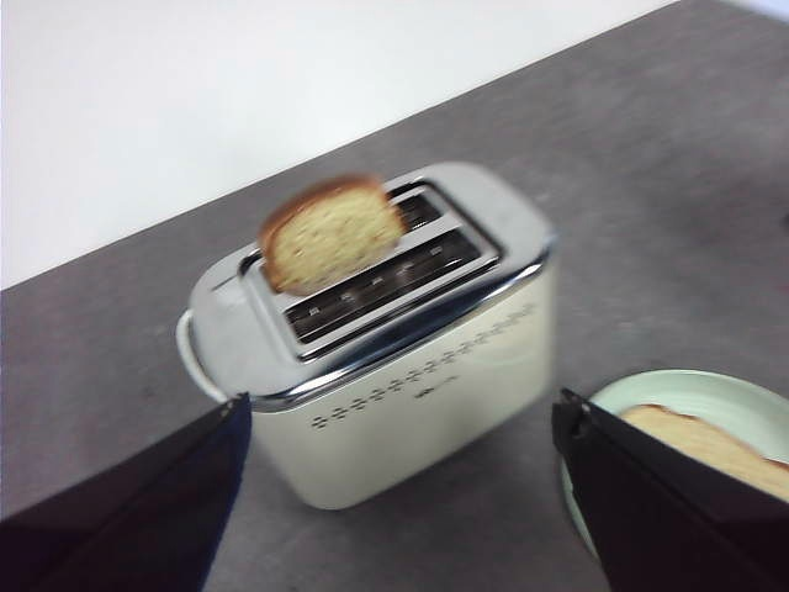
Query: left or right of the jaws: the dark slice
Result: Left.
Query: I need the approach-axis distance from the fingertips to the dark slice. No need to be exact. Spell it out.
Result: Twenty-seven centimetres.
